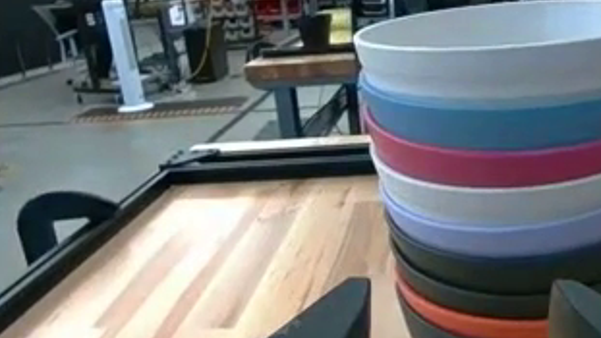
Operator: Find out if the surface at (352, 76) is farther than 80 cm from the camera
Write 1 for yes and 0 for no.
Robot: 1
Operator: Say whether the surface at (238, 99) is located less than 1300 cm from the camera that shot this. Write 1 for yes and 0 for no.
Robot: 1
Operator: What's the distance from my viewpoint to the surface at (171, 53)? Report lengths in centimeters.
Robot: It's roughly 654.2 cm from the lens.
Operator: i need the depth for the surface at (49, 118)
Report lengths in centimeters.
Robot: 611.9 cm, roughly.
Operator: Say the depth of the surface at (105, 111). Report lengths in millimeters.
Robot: Roughly 6219 mm.
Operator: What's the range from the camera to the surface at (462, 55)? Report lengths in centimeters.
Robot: About 23.0 cm from the camera.
